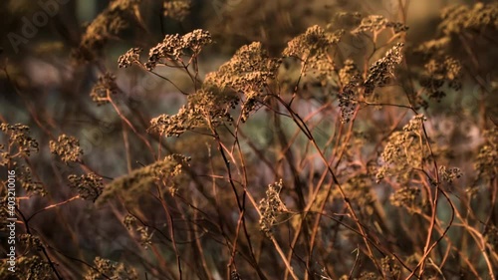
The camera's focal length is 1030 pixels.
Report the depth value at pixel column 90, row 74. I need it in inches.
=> 43.1
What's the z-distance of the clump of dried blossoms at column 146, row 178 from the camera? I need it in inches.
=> 30.1
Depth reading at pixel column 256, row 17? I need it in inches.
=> 40.4
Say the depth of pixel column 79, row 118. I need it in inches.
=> 43.1
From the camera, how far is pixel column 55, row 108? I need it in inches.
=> 43.3
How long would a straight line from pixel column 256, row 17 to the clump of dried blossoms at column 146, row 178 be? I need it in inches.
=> 12.3
